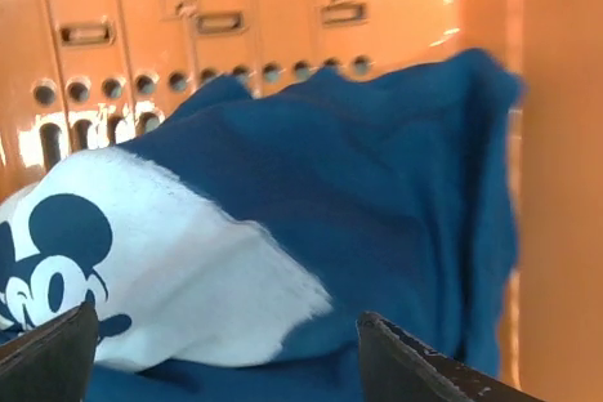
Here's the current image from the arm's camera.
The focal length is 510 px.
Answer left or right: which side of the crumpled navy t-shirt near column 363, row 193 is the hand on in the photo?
Left.

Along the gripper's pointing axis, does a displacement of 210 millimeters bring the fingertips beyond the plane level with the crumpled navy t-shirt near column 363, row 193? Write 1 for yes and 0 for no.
1

